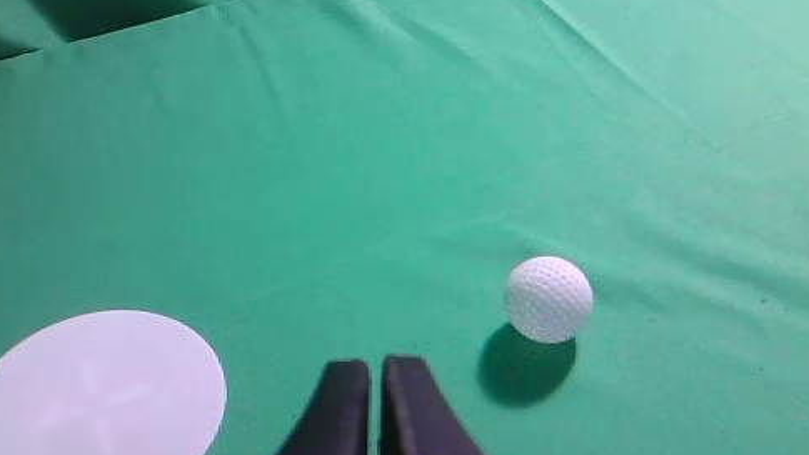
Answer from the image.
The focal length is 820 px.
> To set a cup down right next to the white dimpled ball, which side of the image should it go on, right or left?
Right.
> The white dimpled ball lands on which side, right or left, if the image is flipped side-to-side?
Left.
